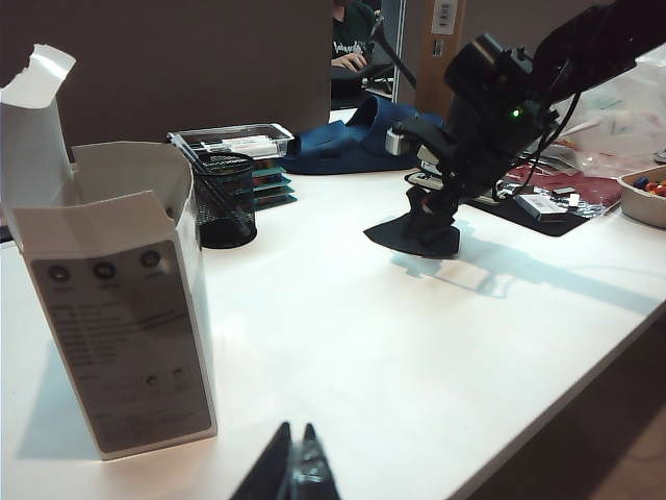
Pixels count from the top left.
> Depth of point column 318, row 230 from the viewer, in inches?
25.3 in
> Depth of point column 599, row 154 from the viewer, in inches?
38.3 in
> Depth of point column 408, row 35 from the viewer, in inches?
40.6 in
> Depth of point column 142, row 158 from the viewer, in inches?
13.7 in
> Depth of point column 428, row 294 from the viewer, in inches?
20.4 in
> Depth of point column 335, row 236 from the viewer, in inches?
24.8 in
